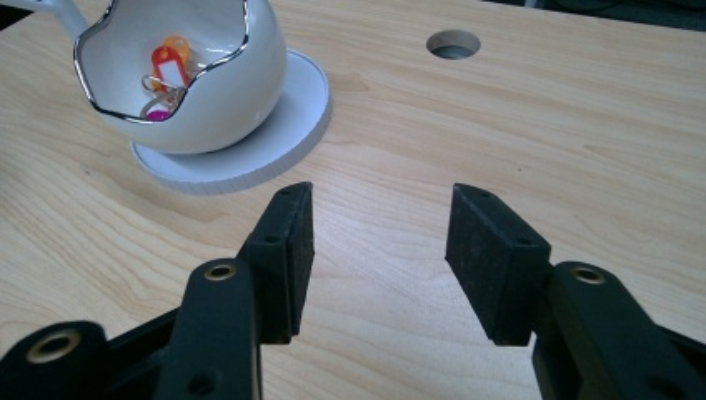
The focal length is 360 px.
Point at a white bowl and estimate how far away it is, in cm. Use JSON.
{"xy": [228, 29], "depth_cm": 27.8}
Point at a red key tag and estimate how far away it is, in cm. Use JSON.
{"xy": [167, 64], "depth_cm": 28.3}
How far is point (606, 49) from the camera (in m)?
0.313
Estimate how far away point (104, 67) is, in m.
0.253
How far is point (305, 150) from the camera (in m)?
0.276
